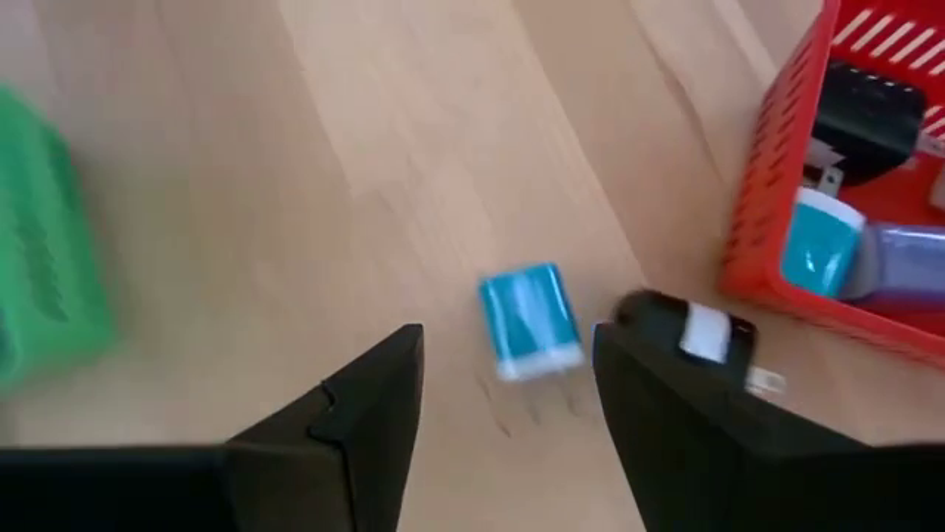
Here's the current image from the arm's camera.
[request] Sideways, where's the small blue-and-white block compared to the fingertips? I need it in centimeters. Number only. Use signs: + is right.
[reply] +0.8
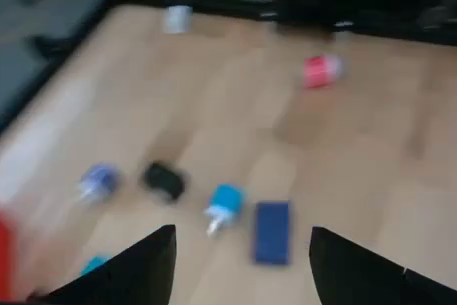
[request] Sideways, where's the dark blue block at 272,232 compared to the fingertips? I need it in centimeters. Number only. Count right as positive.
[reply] +4.9
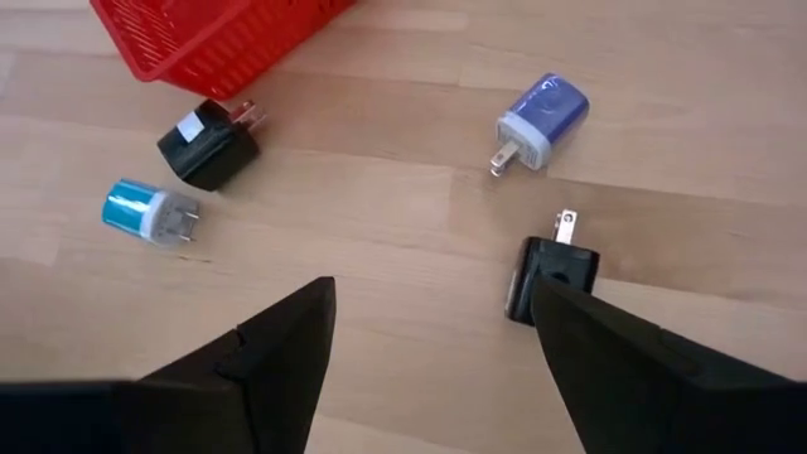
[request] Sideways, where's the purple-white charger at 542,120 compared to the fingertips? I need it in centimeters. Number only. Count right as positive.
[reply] +5.5
